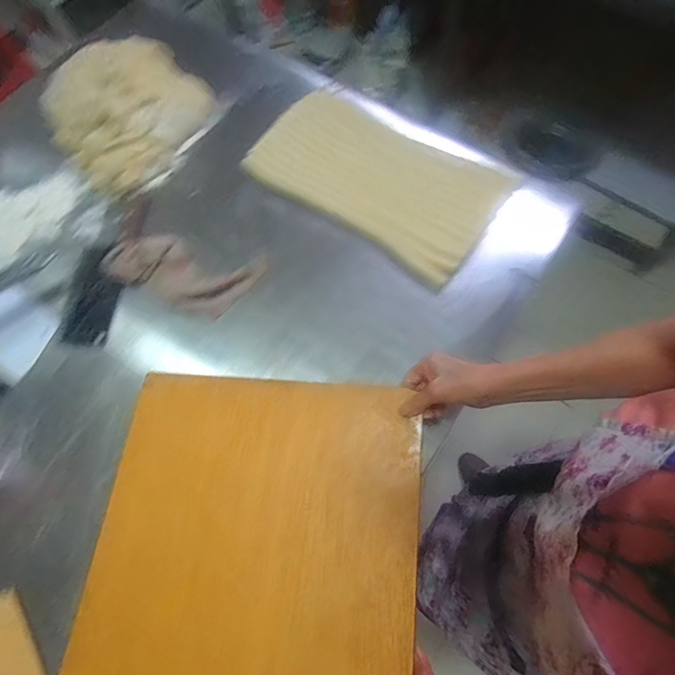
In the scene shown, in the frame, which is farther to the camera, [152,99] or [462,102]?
[462,102]

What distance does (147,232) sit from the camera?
29.05 inches

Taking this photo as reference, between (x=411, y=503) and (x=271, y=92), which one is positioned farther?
(x=271, y=92)

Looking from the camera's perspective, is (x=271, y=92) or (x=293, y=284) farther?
(x=271, y=92)

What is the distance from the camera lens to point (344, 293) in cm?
64.5

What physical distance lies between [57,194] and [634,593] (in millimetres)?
993

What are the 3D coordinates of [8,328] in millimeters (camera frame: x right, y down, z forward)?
(-571, -16, 691)

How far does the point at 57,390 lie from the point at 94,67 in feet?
2.078

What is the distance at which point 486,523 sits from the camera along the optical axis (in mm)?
521

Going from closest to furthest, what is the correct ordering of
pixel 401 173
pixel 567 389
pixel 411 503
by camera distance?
pixel 567 389
pixel 411 503
pixel 401 173

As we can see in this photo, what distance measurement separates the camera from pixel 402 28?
1.569 metres

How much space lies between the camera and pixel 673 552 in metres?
0.218

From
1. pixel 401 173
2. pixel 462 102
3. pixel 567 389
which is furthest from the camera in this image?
pixel 462 102

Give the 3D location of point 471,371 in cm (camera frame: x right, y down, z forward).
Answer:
(15.3, 3.9, 45.4)

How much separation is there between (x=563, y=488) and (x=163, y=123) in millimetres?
830

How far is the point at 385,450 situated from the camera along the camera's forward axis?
19.41 inches

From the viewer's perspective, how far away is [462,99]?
1.713 m

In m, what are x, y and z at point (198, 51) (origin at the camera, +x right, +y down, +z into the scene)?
(-0.396, -0.815, 1.133)

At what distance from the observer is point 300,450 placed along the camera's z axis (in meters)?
0.521

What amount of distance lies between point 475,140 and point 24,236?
1734 mm

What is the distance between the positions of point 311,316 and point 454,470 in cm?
95.4

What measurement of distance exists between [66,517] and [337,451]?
1.256ft

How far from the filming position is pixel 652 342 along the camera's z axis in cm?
37.3
